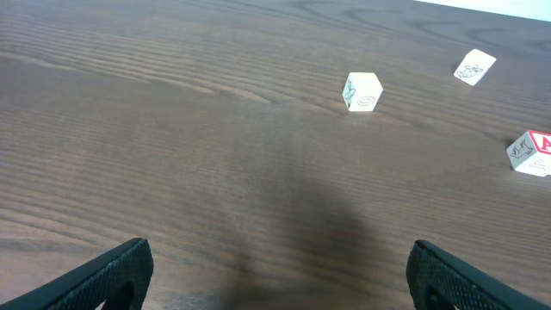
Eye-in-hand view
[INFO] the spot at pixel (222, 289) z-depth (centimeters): 19
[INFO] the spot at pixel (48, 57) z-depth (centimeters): 32
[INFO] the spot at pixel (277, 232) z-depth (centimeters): 22
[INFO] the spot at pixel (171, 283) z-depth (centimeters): 19
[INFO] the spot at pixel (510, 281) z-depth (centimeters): 21
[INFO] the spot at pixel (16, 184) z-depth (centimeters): 22
